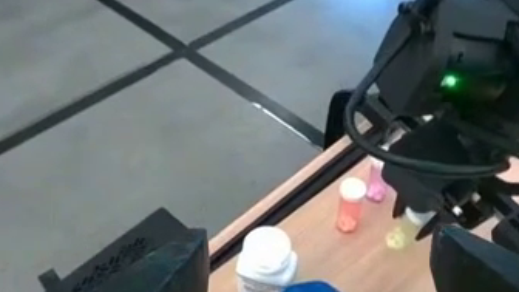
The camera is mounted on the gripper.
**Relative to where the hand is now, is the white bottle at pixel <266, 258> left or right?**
left

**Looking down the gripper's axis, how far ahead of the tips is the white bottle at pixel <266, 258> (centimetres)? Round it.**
around 26 centimeters

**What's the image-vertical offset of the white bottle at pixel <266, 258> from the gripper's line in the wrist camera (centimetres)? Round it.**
16 centimeters down

